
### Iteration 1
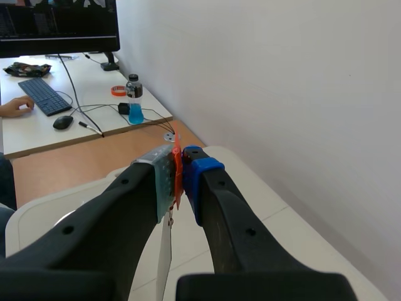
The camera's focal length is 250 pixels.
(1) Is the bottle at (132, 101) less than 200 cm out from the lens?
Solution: yes
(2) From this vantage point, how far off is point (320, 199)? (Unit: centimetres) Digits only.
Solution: 66.3
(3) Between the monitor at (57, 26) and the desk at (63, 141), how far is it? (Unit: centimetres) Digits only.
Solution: 62.0

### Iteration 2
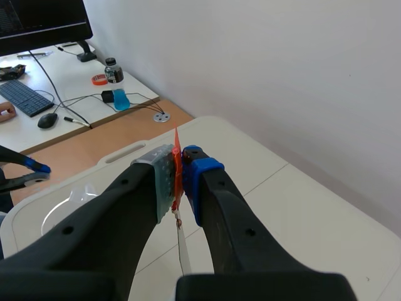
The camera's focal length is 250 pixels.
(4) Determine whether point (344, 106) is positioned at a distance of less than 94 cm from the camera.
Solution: yes
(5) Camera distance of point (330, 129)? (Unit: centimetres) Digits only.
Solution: 59.3
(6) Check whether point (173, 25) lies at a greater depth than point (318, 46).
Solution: yes
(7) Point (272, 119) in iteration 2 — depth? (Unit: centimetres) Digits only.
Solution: 72.4
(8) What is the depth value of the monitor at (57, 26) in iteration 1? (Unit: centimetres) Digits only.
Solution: 118.1

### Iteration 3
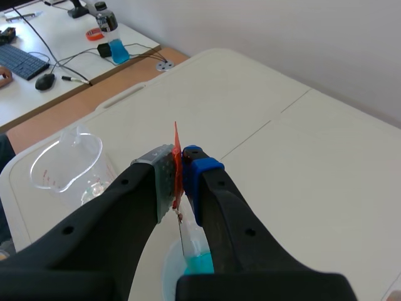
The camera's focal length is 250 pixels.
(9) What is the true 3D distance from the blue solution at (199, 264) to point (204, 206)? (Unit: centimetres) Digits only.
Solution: 19.7
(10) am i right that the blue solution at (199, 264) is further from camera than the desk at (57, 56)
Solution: no
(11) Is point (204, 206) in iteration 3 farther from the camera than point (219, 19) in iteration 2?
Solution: no
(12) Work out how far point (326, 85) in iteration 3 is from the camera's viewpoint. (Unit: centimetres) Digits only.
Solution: 60.0
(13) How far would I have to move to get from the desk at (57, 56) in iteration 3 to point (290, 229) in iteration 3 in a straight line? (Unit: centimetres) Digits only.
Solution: 122.8
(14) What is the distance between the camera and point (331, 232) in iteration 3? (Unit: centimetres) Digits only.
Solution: 30.1
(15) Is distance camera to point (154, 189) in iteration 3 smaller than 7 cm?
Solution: no
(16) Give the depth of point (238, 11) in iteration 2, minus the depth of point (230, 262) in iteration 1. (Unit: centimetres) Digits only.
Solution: 58.0
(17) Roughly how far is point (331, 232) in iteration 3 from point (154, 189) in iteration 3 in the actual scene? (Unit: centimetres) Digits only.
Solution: 28.1
